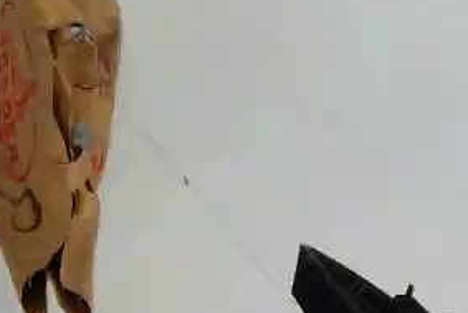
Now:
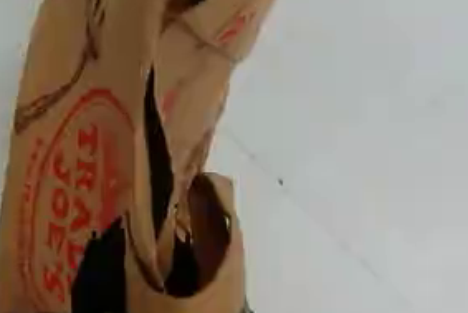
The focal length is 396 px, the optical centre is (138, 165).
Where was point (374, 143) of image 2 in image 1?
[275, 152]
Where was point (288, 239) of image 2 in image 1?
[189, 237]
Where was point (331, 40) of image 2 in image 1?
[241, 50]
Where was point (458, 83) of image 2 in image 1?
[356, 105]
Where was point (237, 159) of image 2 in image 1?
[144, 154]
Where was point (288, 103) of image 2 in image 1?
[197, 105]
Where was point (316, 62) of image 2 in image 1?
[226, 69]
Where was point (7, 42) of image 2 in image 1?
out of view
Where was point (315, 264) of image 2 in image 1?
[213, 263]
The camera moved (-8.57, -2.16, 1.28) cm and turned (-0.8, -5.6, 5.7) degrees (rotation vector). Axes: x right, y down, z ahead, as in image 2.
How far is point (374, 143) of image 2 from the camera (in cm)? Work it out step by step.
Match in image 1: (275, 152)
Lens distortion: small
Without the rotation = (275, 152) rotated by (0.8, 5.6, -5.7) degrees = (318, 130)
Shift in x = 318 - 374 = -56 px
Pixels from centre = 318 - 138 = 180 px
Depth = (focal length * move right - pixels from centre * move ahead) / shift = (396 * (-8.57) - 180 * 1.28) / (-56) = (-3393.72 - 230.4) / (-56) = -3624.12 / (-56) = 64.7 cm
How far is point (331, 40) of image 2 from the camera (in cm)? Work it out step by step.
Match in image 1: (241, 50)
Lens distortion: small
Without the rotation = (241, 50) rotated by (0.8, 5.6, -5.7) degrees = (271, 28)
Shift in x = 271 - 331 = -60 px
Pixels from centre = 271 - 138 = 133 px
Depth = (focal length * move right - pixels from centre * move ahead) / shift = (396 * (-8.57) - 133 * 1.28) / (-60) = (-3393.72 - 170.24) / (-60) = -3563.96 / (-60) = 59.4 cm
